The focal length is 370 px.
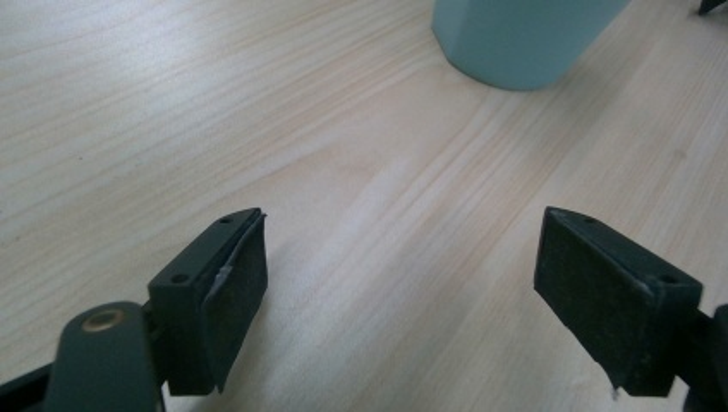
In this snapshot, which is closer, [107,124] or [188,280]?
[188,280]

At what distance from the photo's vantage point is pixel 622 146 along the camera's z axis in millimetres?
169

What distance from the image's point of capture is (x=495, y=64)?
164mm

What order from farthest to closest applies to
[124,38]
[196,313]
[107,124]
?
1. [124,38]
2. [107,124]
3. [196,313]

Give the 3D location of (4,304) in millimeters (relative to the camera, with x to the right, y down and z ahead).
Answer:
(-95, 26, 98)

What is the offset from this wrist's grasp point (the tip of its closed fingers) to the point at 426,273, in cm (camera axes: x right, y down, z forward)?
(1.1, 1.5, 0.9)

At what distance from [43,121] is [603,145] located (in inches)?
8.73

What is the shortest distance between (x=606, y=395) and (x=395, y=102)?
127 mm

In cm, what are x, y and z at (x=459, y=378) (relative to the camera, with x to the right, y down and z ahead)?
(2.8, 5.0, 10.8)

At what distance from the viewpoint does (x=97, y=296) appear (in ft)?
0.336

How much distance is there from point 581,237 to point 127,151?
137 millimetres

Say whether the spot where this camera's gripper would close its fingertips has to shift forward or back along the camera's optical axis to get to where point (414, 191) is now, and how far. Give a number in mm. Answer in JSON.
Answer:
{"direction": "forward", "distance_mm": 24}

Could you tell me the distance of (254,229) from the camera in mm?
87

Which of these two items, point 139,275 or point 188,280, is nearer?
point 188,280

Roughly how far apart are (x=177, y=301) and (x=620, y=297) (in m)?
0.079

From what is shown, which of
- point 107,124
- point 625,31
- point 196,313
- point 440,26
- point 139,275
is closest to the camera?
point 196,313

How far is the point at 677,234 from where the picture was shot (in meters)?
0.148

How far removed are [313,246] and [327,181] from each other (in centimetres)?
2.6

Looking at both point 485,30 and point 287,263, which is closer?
point 287,263

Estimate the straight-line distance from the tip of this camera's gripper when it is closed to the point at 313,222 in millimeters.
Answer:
29

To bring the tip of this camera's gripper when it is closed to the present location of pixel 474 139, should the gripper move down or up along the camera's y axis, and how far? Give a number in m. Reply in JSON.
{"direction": "up", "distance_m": 0.035}

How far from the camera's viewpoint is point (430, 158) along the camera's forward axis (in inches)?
5.77

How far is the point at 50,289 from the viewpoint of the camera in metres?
0.101

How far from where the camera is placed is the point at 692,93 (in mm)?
199

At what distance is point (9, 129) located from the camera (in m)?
0.123

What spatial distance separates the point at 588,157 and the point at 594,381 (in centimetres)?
9.4

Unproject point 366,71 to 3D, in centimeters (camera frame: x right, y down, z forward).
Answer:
(0.1, -6.0, 16.6)
